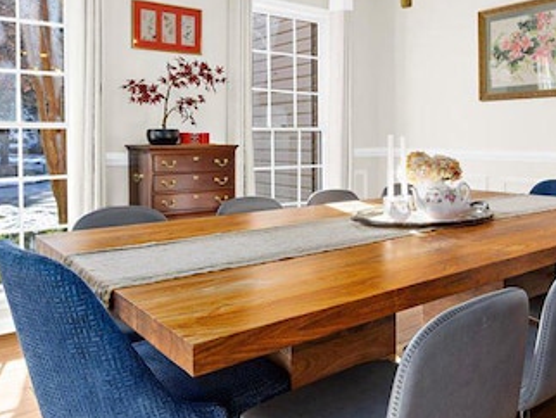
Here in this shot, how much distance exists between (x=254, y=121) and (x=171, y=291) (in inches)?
135

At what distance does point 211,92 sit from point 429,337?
3.49 metres

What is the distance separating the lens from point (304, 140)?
5037 millimetres

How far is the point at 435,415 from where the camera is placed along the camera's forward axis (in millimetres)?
1070

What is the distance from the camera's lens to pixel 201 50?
4.13 meters

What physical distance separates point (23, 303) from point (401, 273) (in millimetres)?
899

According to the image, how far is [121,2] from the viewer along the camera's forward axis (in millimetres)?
3804

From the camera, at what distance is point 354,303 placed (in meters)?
1.25

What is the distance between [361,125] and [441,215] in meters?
3.11

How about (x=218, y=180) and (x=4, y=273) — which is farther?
(x=218, y=180)

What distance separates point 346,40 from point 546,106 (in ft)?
6.00

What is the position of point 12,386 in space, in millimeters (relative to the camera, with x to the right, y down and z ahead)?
(-1248, 828, 2948)

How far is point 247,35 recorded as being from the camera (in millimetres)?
4198

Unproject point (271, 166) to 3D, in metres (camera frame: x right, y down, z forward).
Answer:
(-0.04, -0.38, 4.86)

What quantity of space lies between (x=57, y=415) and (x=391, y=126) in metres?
4.34

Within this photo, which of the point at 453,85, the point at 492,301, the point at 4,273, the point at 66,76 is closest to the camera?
the point at 492,301

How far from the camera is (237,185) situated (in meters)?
4.15

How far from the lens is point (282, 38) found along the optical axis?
4.77 m

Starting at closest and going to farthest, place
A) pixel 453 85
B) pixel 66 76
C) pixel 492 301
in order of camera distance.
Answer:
pixel 492 301, pixel 66 76, pixel 453 85

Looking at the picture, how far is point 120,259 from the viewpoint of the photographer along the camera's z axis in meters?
1.73

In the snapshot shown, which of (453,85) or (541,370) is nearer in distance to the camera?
(541,370)

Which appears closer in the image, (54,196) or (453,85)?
(54,196)

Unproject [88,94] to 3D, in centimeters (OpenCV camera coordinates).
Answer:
(-117, -74, 359)
